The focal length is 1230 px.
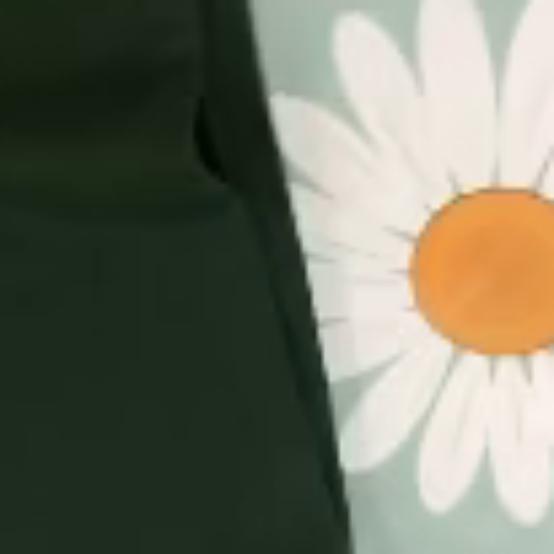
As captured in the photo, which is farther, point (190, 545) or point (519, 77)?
point (190, 545)

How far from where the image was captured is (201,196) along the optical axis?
0.28m

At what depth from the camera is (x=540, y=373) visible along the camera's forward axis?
0.28m

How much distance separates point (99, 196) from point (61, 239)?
0.02 meters

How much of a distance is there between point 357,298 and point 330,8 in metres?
0.06

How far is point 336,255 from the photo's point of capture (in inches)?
11.07

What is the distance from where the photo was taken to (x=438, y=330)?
0.928ft

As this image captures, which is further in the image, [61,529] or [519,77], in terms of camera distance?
[61,529]

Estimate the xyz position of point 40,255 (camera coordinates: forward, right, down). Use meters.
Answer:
(0.299, -0.057, -0.005)

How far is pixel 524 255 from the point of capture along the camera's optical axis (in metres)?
0.27

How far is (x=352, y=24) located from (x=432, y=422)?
9.4 centimetres

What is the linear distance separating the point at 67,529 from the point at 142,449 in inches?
1.46

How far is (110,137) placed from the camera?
28.1cm

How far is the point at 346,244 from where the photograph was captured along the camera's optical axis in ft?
0.92

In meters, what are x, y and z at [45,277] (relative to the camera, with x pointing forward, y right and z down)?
(0.301, -0.056, 0.000)

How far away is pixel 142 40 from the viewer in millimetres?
272

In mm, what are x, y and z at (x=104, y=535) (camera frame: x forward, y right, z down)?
(328, -47, 70)

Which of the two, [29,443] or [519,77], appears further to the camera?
[29,443]

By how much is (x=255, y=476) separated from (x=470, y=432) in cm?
5.6

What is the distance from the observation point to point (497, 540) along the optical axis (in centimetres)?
30.1

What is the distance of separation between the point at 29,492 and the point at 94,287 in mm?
67
